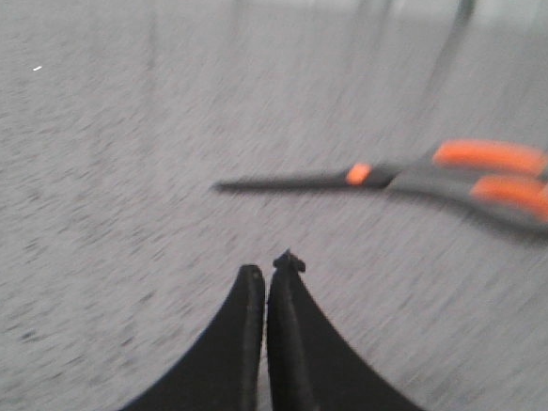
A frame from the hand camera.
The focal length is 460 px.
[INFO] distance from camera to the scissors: 10.9 inches.
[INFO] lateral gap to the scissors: Right by 5.4 inches.
